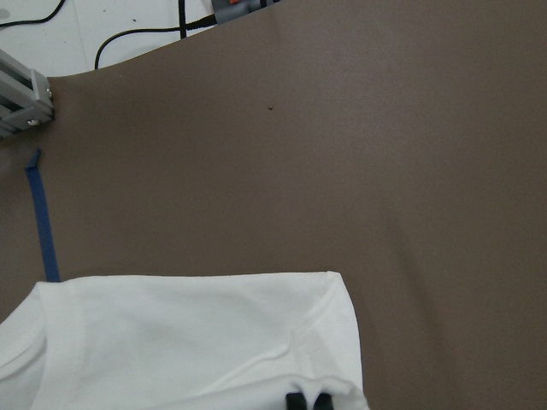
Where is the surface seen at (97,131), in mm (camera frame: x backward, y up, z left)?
(-303, 56, 135)

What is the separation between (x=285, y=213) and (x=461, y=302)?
0.405 feet

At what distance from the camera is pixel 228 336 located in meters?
0.257

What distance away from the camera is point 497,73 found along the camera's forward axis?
269 millimetres

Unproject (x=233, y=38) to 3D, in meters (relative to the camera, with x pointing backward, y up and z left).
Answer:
(-0.302, 0.126, 0.031)

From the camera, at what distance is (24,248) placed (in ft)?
0.957

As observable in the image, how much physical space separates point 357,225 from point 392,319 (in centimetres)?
6.3

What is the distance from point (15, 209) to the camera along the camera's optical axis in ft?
0.979

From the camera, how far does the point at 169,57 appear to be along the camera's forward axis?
0.306 metres

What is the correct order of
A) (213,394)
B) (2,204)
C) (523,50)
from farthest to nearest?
(2,204), (523,50), (213,394)

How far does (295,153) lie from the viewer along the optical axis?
279 millimetres

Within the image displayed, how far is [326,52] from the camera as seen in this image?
0.290 meters

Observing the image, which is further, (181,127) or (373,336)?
(181,127)

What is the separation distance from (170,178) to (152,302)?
88 millimetres

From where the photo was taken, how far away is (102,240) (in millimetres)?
286

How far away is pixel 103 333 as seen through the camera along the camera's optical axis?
0.884 ft

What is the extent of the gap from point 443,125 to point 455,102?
0.018 meters

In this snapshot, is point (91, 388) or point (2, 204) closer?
point (91, 388)

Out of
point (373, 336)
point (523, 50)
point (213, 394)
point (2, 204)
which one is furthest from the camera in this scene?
point (2, 204)

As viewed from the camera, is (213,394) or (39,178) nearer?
(213,394)

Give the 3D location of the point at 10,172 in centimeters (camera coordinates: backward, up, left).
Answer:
(-30.4, 2.4, 20.4)

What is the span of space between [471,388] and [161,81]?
11.66 inches

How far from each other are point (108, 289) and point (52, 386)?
0.244 feet
